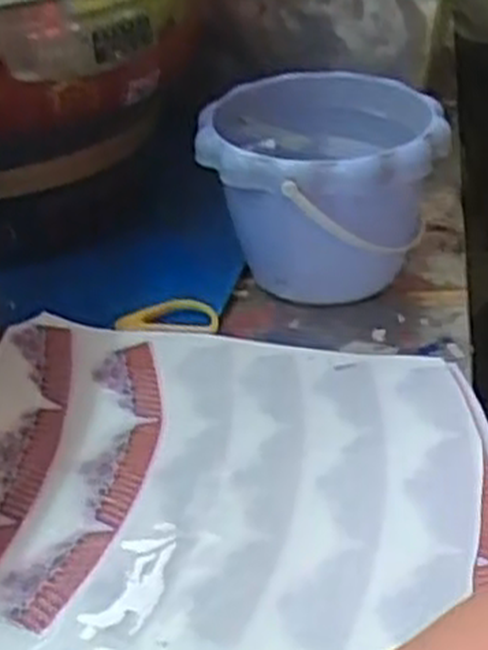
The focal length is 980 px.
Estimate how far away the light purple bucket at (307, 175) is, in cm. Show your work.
Edge pixels: (193, 146), (450, 146)
Actual span ≈ 16.8 cm
Span in pixels = 450 - 193 = 257 px
Distance from the camera = focal length * actual span / span in pixels = 980 * 16.8 / 257 = 64.1 cm
